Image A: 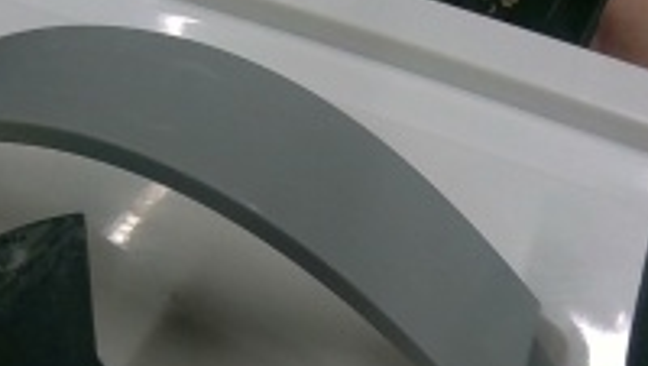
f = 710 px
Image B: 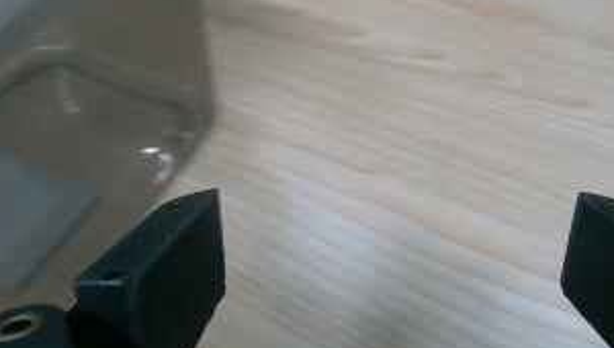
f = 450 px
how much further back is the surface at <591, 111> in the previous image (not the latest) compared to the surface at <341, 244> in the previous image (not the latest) roughly 7.0 cm
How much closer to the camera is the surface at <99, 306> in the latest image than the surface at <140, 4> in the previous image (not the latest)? 10.9 cm
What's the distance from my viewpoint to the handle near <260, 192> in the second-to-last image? roughly 8.0 cm
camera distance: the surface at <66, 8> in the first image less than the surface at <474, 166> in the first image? no
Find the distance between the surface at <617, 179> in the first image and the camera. roughly 15.2 cm
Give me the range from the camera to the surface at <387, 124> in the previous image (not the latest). roughly 15.3 cm
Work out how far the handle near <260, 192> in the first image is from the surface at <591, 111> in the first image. roughly 9.9 cm
